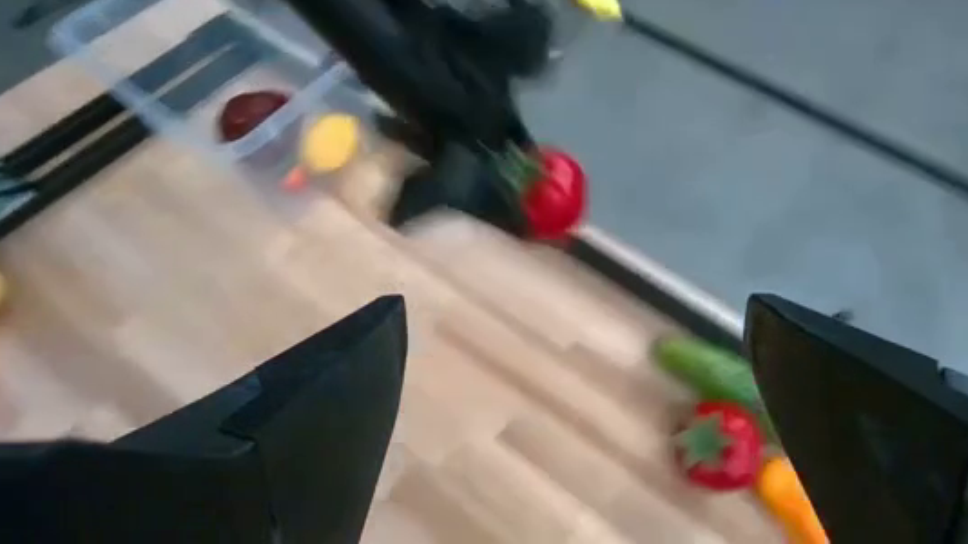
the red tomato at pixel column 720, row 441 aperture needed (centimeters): 6.4
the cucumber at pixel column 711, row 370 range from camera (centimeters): 50.3
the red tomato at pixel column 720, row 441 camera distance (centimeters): 44.3
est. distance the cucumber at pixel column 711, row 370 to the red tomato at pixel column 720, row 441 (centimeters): 7.2
